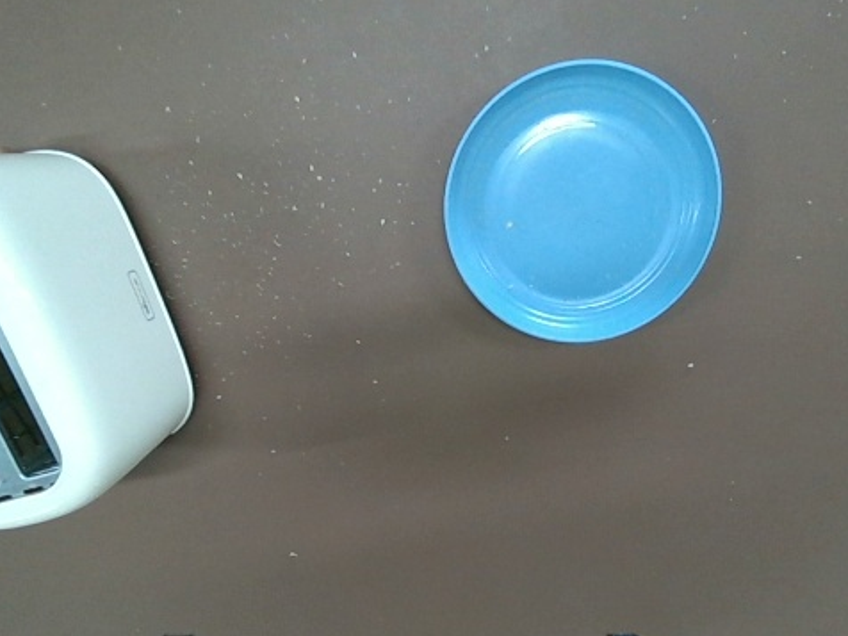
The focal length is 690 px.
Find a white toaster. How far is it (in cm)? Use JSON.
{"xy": [32, 376], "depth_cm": 39.2}
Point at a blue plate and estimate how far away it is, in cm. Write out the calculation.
Location: (587, 184)
Edge pixels: (582, 61), (582, 341)
Apparent size = 341 - 61 = 280 px
Actual size ≈ 19.6 cm
Distance from the camera = focal length · actual size / apparent size = 690 · 19.6 / 280 = 48.3 cm
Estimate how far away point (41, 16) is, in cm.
47.8
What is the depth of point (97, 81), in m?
0.491
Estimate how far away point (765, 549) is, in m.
0.611
